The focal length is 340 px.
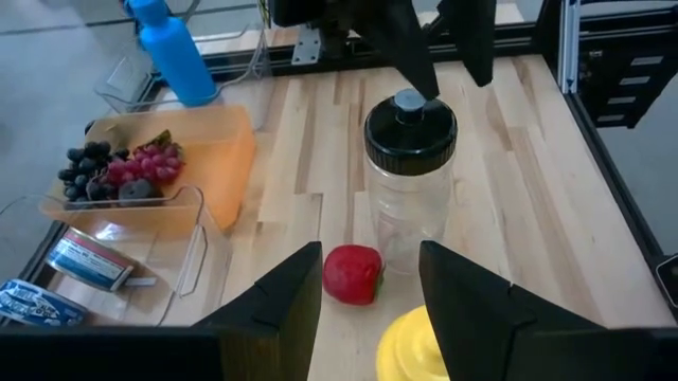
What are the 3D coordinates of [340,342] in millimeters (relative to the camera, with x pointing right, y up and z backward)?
(-1, -157, -360)

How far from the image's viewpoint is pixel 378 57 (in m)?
0.619

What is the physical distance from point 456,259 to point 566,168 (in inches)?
17.65

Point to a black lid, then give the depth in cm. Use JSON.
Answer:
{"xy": [410, 169], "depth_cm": 24.0}

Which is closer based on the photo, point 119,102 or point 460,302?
point 460,302

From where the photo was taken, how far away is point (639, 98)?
0.640 m

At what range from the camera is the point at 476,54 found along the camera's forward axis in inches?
8.42

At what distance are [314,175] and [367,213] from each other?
10.3 cm

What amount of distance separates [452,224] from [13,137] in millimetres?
2794

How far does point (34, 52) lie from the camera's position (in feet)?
8.994

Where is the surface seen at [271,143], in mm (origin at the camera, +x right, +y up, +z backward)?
(-113, 81, -551)

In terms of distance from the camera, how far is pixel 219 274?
42.6cm

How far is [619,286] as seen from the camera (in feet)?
1.158

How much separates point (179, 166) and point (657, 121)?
5.968 ft

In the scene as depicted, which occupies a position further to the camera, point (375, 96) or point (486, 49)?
point (375, 96)

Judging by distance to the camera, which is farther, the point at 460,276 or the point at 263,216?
the point at 263,216

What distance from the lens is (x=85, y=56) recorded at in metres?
2.603

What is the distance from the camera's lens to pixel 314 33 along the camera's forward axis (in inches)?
26.96
